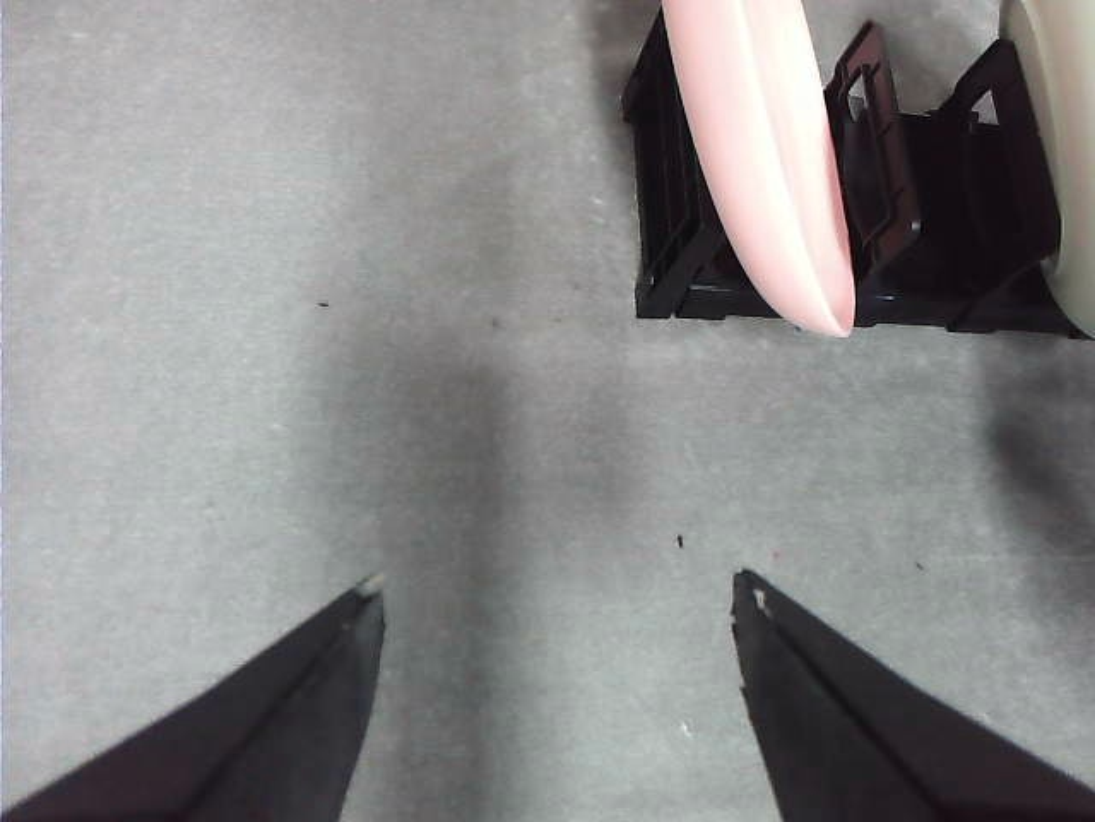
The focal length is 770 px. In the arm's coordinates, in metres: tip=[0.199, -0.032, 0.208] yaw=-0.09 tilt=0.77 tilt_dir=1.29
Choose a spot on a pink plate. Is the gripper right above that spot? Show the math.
Pink plate: pixel (762, 154)
Spot straight below the gripper: (471, 677)
Gap right in the image ≈ 0.070 m
Gap up in the image ≈ 0.141 m
Image right, in the arm's axes = (cos(yaw), sin(yaw)) = (cos(-0.09), sin(-0.09)) = (0.996, -0.090)
Image up, in the arm's axes = (-sin(yaw), cos(yaw)) = (0.090, 0.996)
Move = gap right × image right + gap up × image up = 0.070 × (0.996, -0.090) + 0.141 × (0.090, 0.996) = (0.082, 0.134) m
New position = tip + move = (0.199, -0.032) + (0.082, 0.134) = (0.281, 0.102) m
Distance to move = √(0.082² + 0.134²) = 0.157 m
Lined up (within 0.02 m)? 0.157 ≥ 0.02, so no
